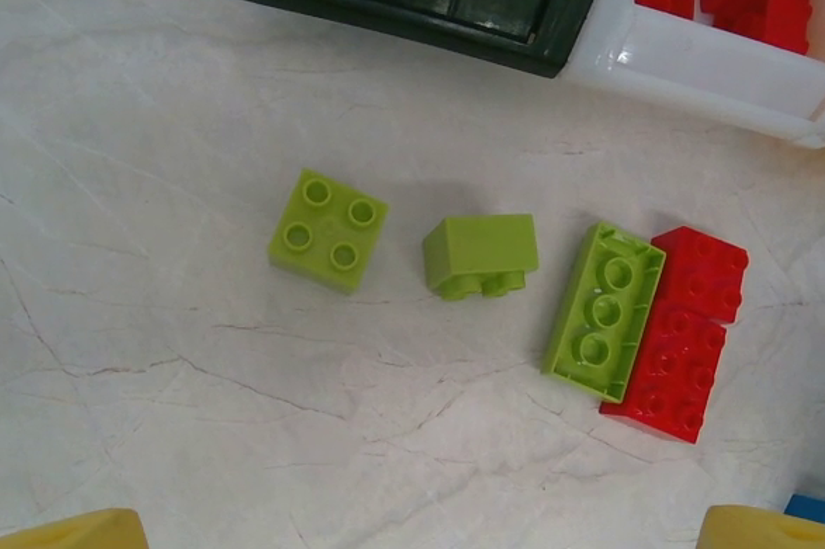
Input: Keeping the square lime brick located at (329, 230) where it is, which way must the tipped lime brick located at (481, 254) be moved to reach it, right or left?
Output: left
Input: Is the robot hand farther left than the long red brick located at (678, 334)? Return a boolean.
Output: true
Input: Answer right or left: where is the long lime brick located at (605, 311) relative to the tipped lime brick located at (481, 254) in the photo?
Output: right
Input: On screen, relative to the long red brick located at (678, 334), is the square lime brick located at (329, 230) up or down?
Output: up
